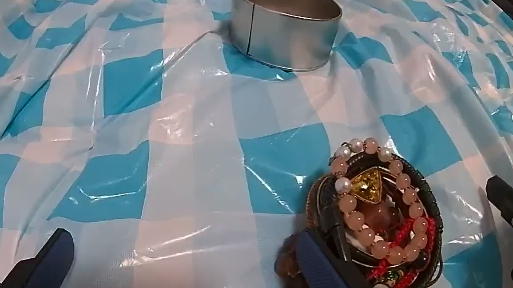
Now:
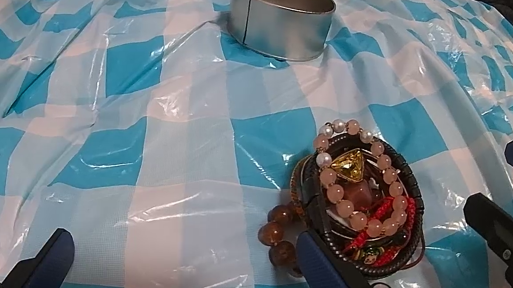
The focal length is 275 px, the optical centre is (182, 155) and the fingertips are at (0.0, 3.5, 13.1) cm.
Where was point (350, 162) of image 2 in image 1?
[368, 182]
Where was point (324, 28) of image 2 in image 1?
[330, 35]
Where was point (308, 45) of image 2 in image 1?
[314, 53]
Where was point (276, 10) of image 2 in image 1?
[281, 18]
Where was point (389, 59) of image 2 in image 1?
[397, 65]
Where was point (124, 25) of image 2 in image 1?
[120, 39]
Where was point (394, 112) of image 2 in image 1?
[406, 122]
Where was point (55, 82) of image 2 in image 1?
[50, 103]
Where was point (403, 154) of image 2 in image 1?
[419, 169]
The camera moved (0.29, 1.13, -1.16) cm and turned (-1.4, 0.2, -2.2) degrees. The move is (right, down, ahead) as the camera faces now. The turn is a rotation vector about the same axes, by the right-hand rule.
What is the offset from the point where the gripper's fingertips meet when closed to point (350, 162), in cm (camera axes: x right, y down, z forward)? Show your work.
Same point in image 1: (368, 182)
Lens distortion: too large to triangulate
Depth by eye ≈ 12.9 cm
Right of the camera ≈ 9.2 cm
Down from the camera ≈ 0.4 cm
From the fingertips = (right, down, depth) - fingertips = (9.2, 0.4, 12.9) - (0.0, 3.5, 13.1) = (9.2, -3.1, -0.2) cm
If I closed now, would that point be between the fingertips? no
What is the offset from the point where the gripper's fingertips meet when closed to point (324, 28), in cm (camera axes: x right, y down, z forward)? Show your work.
Same point in image 1: (330, 35)
Lens distortion: too large to triangulate
Depth by eye ≈ 19.5 cm
Right of the camera ≈ 12.2 cm
Down from the camera ≈ -11.0 cm
From the fingertips = (right, down, depth) - fingertips = (12.2, -11.0, 19.5) - (0.0, 3.5, 13.1) = (12.2, -14.5, 6.4) cm
If I closed now, would that point be between the fingertips? no
